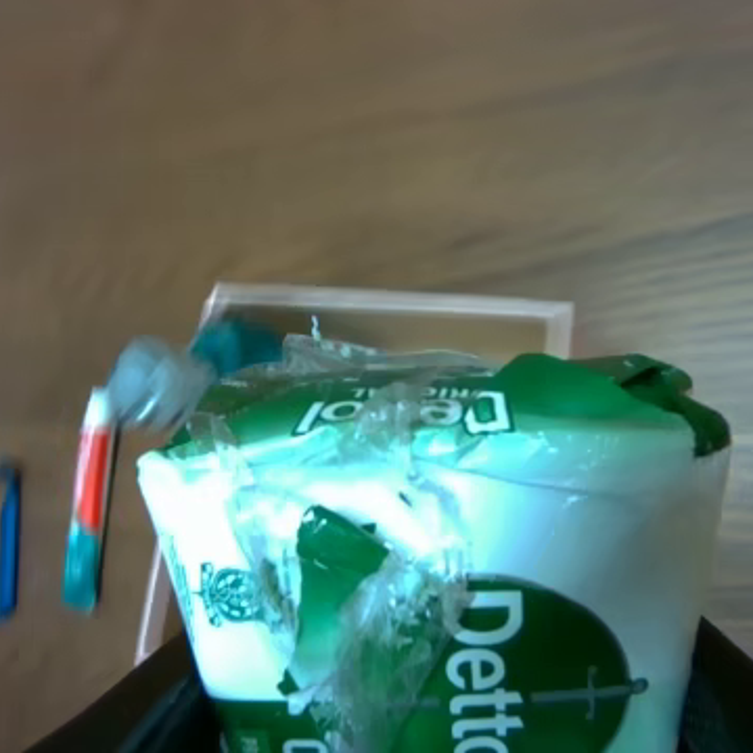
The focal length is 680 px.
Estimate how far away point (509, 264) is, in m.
0.406
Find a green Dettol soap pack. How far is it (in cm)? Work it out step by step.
Pixel: (438, 523)
Opposite edges: (164, 554), (712, 554)
Size in the image = 712 - 164 = 548 px
True size ≈ 5.5 cm
Depth = focal length * true size / size in the image = 680 * 5.5 / 548 = 6.8 cm
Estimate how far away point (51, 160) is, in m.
0.582
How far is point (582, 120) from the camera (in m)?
0.407
